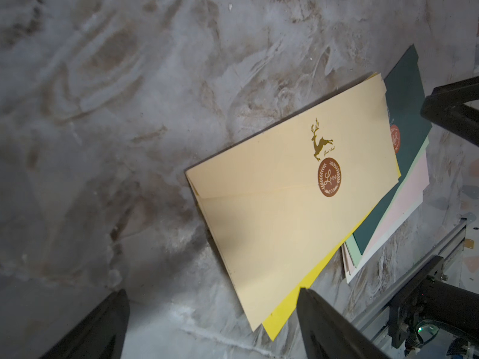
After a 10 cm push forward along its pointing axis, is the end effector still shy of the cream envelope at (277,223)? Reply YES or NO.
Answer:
NO.
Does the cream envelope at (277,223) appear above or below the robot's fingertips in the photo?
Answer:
In the photo, the cream envelope at (277,223) is above the robot's fingertips.
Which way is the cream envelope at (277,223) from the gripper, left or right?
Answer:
Right for the cream envelope at (277,223).
